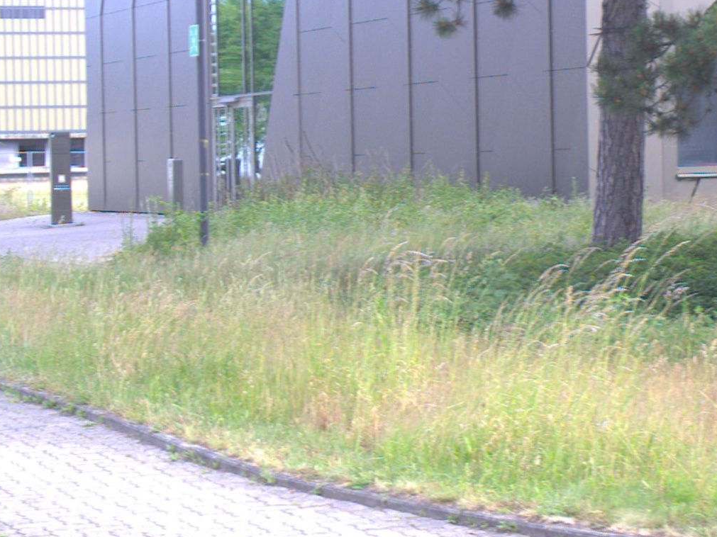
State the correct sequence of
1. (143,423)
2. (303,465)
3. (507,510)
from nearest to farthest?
(507,510)
(303,465)
(143,423)

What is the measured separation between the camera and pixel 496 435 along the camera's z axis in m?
10.8

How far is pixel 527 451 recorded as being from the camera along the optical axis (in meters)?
10.5

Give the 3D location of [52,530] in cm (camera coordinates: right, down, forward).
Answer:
(-127, 108, 1005)

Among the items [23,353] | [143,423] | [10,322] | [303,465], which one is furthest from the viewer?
[10,322]

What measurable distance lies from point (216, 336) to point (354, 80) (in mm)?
29626

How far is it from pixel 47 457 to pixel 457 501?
2.94 metres

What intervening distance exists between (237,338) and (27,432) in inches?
105

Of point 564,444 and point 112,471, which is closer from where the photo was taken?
point 564,444

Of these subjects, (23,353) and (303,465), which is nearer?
(303,465)

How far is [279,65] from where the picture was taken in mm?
50613

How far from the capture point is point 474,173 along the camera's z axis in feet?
122

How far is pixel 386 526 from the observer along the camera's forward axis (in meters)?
9.90

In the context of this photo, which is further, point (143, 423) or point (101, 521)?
point (143, 423)

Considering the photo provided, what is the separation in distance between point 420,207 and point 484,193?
1.19 m

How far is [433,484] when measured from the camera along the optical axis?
33.9 ft

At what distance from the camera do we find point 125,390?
45.5 feet

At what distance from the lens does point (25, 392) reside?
15103 millimetres

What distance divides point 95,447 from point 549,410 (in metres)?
2.84

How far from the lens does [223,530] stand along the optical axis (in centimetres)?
999

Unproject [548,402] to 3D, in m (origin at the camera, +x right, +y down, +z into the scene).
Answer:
(0.84, 0.59, 10.74)

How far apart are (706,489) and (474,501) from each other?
3.24ft

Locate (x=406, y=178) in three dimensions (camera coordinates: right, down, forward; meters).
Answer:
(0.73, -1.37, 37.03)
